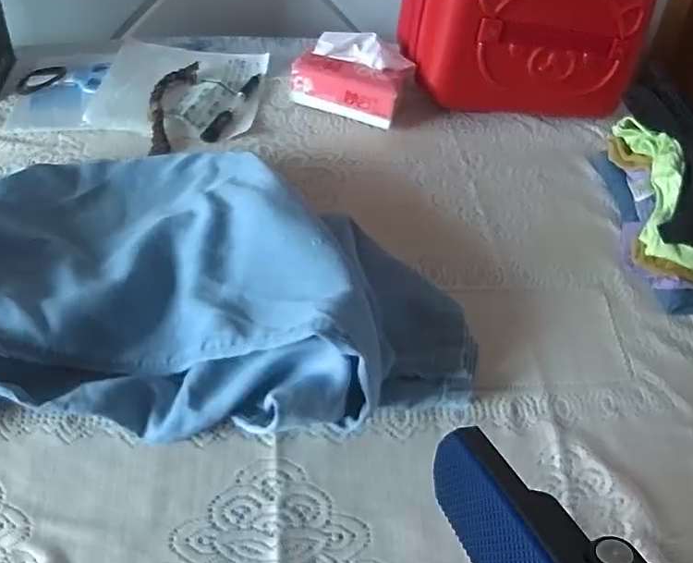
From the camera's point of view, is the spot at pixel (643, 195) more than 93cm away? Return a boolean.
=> false
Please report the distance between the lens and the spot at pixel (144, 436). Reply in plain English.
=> About 36.4cm from the camera.
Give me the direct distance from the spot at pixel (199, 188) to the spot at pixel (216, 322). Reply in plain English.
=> Around 15.2cm.
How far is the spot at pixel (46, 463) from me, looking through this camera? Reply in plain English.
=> It's roughly 34.3cm from the lens.
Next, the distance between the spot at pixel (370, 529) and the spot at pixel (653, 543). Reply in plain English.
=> Straight line: 23.3cm.
